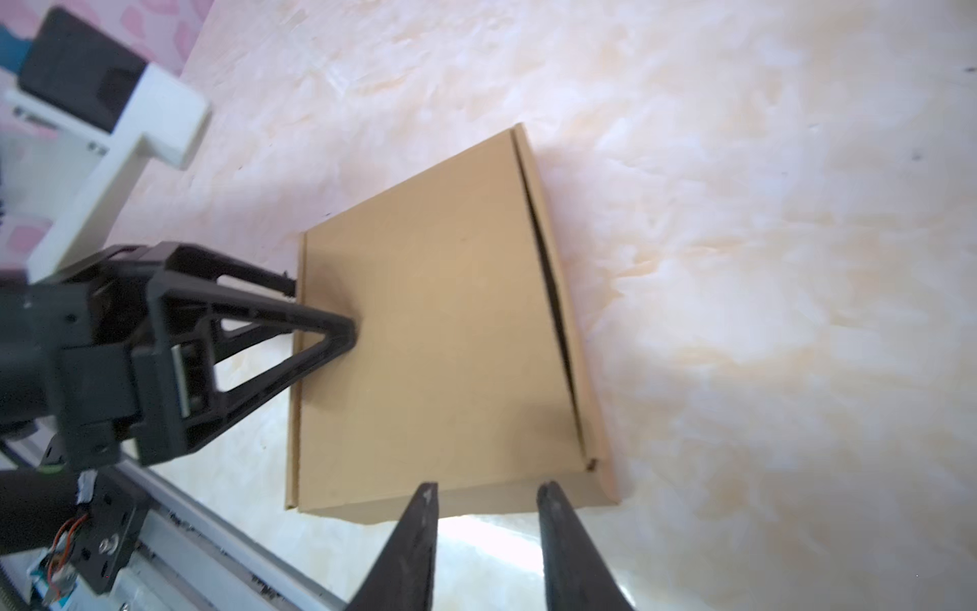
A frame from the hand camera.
Q: is the box seen at (459, 401) more right than the gripper fingers
A: no
Q: What is the remaining forward travel for the fingers to reach the box seen at (459, 401)?
A: 5.2 cm
